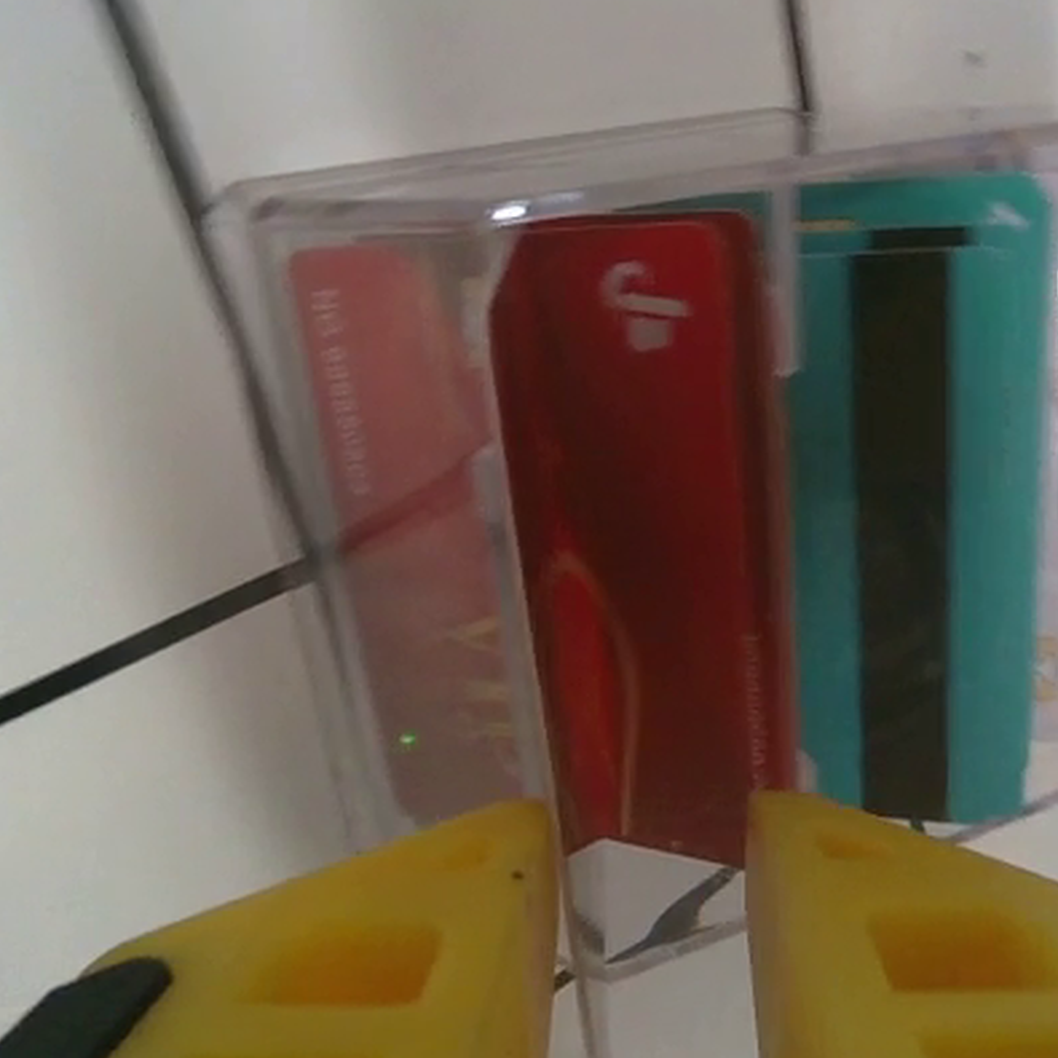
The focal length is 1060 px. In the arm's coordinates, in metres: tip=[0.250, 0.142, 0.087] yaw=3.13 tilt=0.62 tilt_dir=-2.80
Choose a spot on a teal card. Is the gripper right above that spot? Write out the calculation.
Teal card: at (912, 507)
Where the gripper would land: (399, 628)
Offset right in the picture ≈ 0.057 m
Offset up in the picture ≈ 0.016 m
Picture right, in the arm's axes = (cos(yaw), sin(yaw)) = (cos(3.13), sin(3.13)) = (-1.000, 0.012)
Picture up, in the arm's axes = (-sin(yaw), cos(yaw)) = (-0.012, -1.000)
Move = offset right · picture right + offset up · picture up = 0.057 · (-1.000, 0.012) + 0.016 · (-0.012, -1.000) = (-0.057, -0.015) m
Goal = tip + move = (0.250, 0.142) + (-0.057, -0.015) = (0.193, 0.127) m
Distance to move = √((-0.057)² + (-0.015)²) = 0.059 m
Lined up (within 0.02 m)? 0.059 ≥ 0.02, so no
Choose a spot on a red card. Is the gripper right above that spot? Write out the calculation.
Red card: at (644, 555)
Where the gripper would land: (399, 628)
Offset right in the picture ≈ 0.023 m
Offset up in the picture ≈ 0.013 m
Picture right, in the arm's axes = (cos(yaw), sin(yaw)) = (cos(3.13), sin(3.13)) = (-1.000, 0.012)
Picture up, in the arm's axes = (-sin(yaw), cos(yaw)) = (-0.012, -1.000)
Move = offset right · picture right + offset up · picture up = 0.023 · (-1.000, 0.012) + 0.013 · (-0.012, -1.000) = (-0.023, -0.013) m
Goal = tip + move = (0.250, 0.142) + (-0.023, -0.013) = (0.227, 0.129) m
Distance to move = √((-0.023)² + (-0.013)²) = 0.026 m
Lined up (within 0.02 m)? 0.026 ≥ 0.02, so no
